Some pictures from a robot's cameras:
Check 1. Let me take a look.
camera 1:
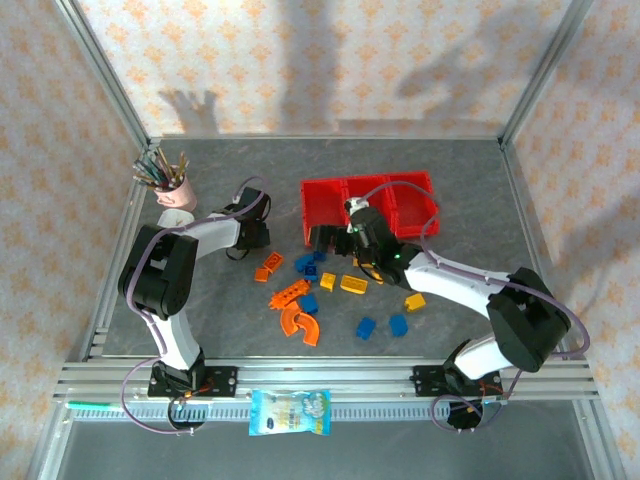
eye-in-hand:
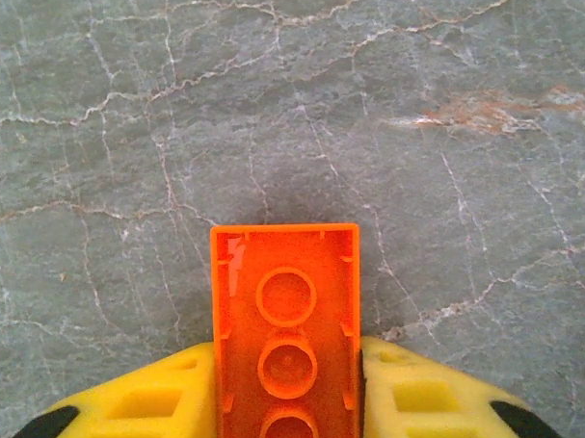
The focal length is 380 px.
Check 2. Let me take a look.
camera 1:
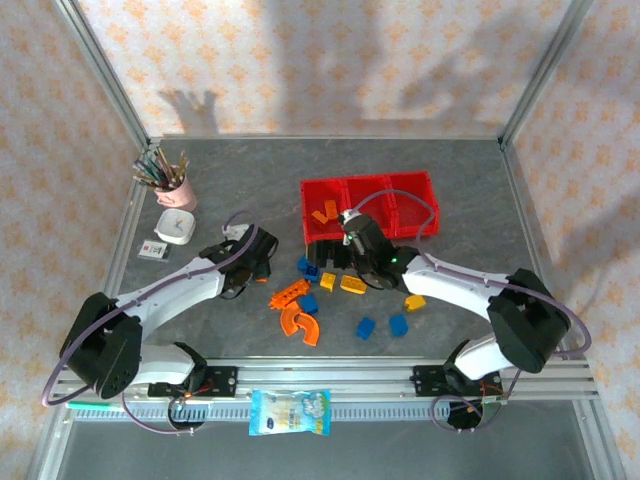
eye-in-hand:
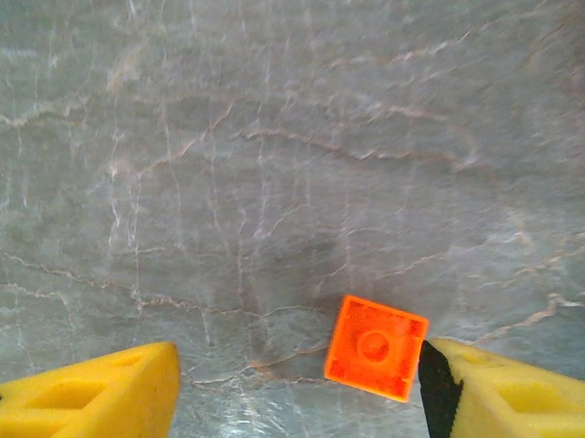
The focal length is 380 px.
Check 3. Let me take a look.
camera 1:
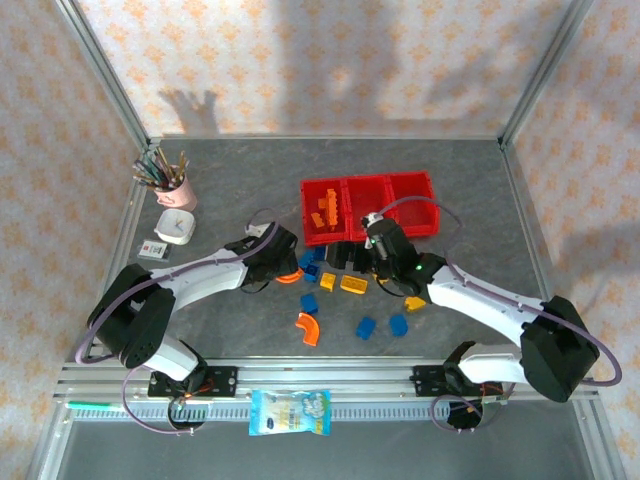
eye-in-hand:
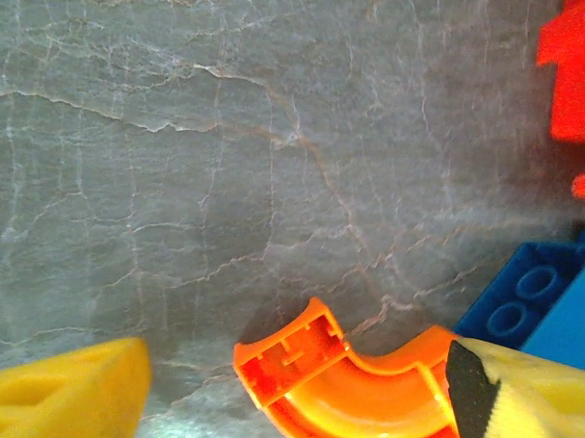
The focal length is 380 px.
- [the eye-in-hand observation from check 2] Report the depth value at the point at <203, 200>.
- 16.2 centimetres
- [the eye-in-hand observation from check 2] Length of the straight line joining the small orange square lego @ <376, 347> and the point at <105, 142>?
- 14.2 centimetres
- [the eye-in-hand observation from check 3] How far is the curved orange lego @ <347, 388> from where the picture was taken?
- 11.7 centimetres
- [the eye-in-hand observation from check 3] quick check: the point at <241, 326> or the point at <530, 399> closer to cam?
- The point at <530, 399>
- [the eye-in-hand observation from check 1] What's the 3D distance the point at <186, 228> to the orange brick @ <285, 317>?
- 3.4 centimetres
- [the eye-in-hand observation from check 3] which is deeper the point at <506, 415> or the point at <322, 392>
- The point at <322, 392>
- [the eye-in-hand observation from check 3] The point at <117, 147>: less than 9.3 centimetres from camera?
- No
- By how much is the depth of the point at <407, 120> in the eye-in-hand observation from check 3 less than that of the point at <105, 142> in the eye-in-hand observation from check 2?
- 3.0 centimetres
